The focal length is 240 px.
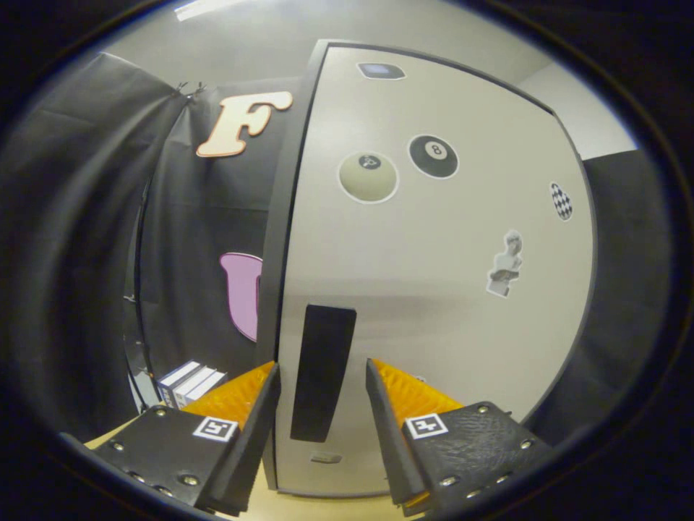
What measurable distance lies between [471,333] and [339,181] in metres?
0.167

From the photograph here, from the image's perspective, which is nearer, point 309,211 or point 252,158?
point 309,211

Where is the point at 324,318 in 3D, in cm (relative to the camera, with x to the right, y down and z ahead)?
(-1.4, 4.4, 15.0)

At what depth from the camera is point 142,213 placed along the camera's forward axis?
0.523 metres

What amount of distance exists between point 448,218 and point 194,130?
33.53 inches

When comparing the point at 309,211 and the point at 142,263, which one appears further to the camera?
the point at 142,263

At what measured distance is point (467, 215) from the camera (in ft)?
0.541

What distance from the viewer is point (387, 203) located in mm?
161

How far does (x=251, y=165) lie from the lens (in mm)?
595

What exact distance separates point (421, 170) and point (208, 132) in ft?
2.501

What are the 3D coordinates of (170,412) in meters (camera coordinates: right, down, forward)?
(-0.069, 0.070, 0.055)

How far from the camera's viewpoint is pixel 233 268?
1.958ft

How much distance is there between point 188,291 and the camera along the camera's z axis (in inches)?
23.05

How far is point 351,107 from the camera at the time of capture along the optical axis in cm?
16.1

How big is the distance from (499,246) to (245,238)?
1.948 feet

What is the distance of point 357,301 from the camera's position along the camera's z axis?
0.158 metres

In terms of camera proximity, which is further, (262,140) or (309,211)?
(262,140)

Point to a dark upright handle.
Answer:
[322,373]
